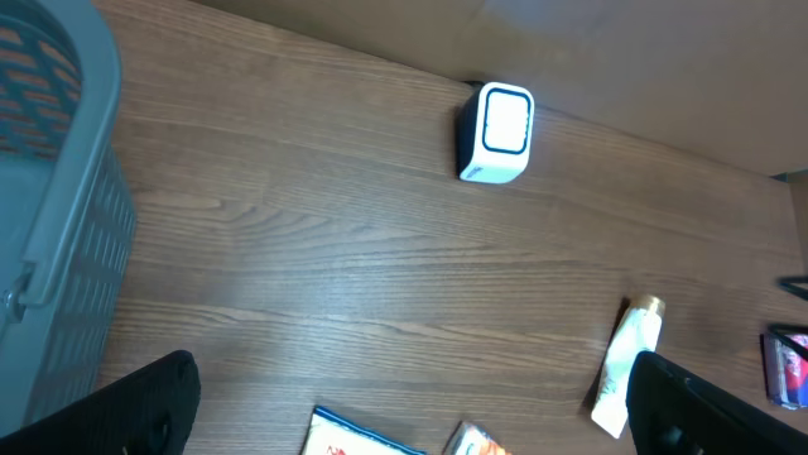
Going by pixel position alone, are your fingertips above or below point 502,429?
above
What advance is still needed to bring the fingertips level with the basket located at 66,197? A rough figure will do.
12 cm
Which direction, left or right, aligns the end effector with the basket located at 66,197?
left
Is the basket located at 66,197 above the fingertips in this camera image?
yes
